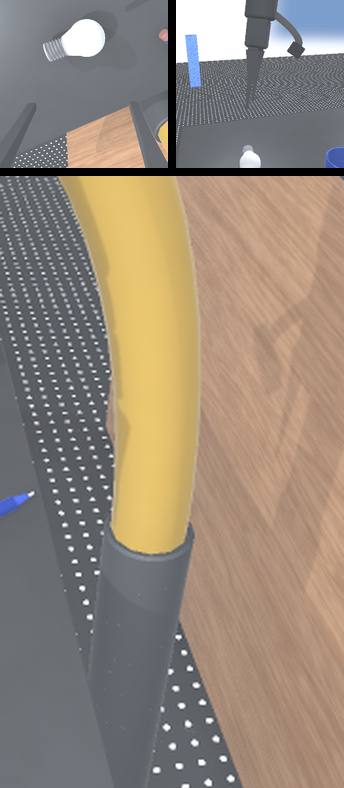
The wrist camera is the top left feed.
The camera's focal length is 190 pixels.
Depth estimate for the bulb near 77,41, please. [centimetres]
22.9 cm
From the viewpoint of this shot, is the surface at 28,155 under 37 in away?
no
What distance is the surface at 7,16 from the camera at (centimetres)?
24.6 cm
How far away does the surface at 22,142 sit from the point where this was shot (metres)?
0.370 m
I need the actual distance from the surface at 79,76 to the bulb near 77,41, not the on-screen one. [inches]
3.4 in
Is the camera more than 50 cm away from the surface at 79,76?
no
